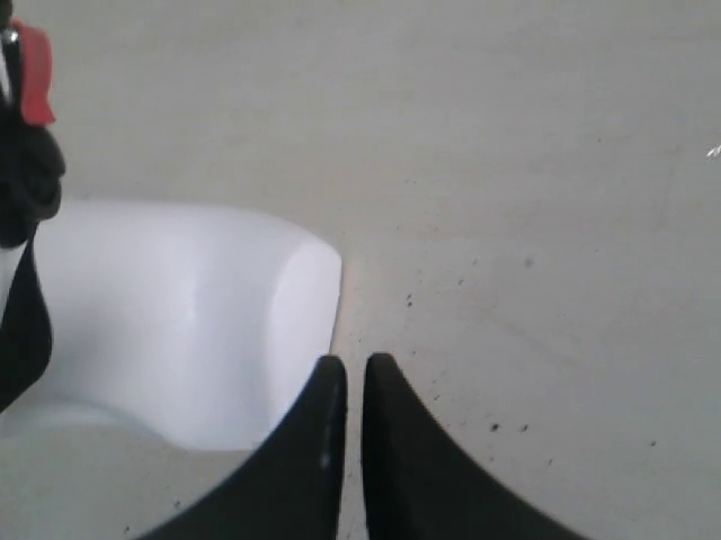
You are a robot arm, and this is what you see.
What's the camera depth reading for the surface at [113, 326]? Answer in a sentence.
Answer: I'd estimate 274 mm.
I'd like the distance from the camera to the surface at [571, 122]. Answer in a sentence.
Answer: It's roughly 297 mm from the lens.
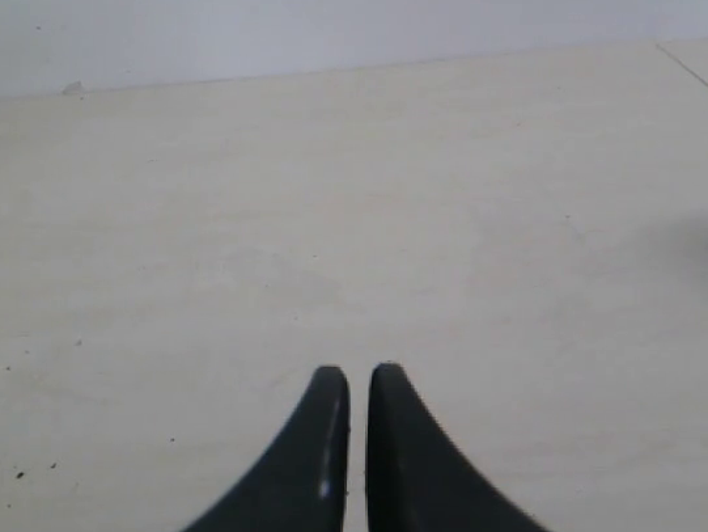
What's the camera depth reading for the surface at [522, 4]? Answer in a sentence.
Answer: I'd estimate 639 mm.
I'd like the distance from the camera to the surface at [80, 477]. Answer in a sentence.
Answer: It's roughly 313 mm from the lens.
